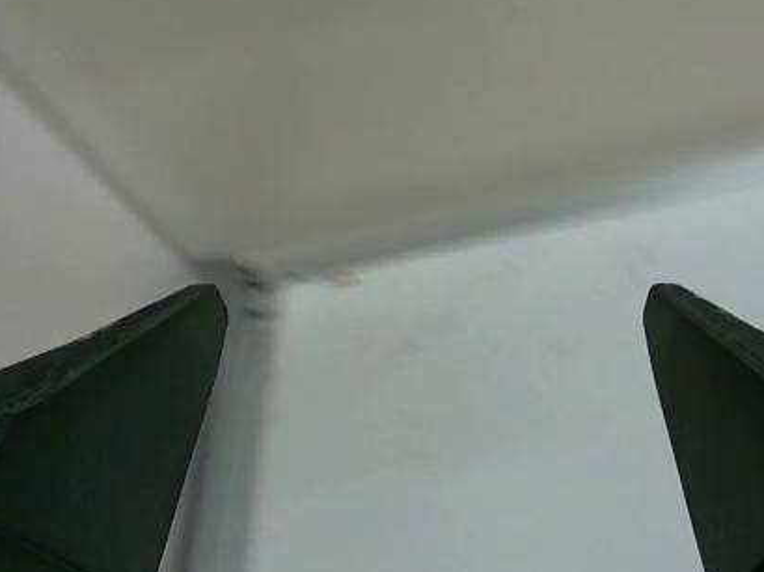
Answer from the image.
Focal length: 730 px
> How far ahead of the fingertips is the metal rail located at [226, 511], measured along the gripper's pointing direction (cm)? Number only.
8.4
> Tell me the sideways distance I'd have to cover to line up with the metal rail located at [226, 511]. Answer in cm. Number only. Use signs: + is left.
+15.6
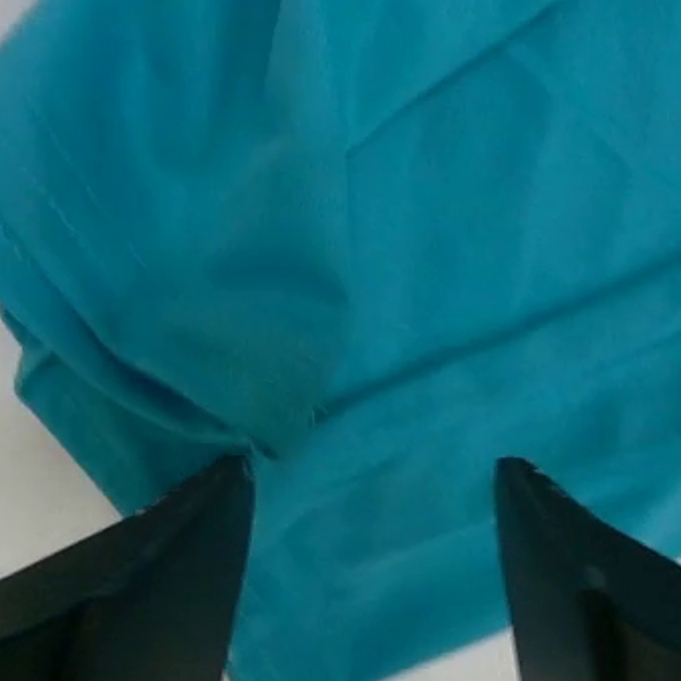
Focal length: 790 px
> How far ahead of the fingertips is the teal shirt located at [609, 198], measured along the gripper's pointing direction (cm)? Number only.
7.5
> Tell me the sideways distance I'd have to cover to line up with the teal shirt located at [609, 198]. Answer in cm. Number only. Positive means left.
-5.7
